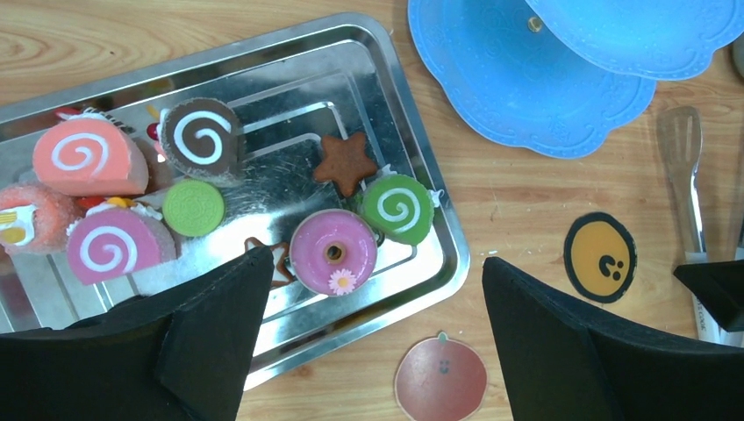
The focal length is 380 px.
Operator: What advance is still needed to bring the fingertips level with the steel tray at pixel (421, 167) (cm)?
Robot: Roughly 16.2 cm
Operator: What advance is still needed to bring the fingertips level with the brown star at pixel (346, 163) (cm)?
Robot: Roughly 14.6 cm
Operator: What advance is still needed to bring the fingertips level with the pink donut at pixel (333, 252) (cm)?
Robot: Roughly 8.8 cm
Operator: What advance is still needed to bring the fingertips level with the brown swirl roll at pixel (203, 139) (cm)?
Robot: Roughly 12.9 cm
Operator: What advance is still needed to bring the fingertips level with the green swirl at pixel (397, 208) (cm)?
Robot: Roughly 11.2 cm
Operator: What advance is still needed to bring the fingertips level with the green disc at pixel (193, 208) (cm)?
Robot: Roughly 10.5 cm
